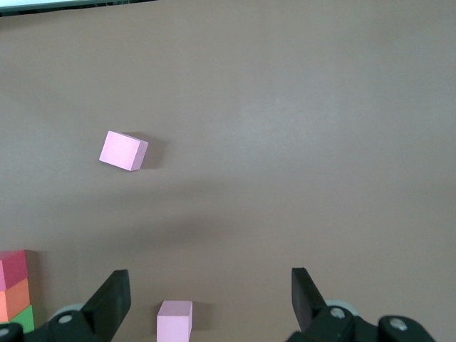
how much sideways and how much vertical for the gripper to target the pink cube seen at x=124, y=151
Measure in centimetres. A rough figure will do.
Left by 18 cm / up by 6 cm.

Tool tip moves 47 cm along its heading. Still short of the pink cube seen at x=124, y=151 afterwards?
No.

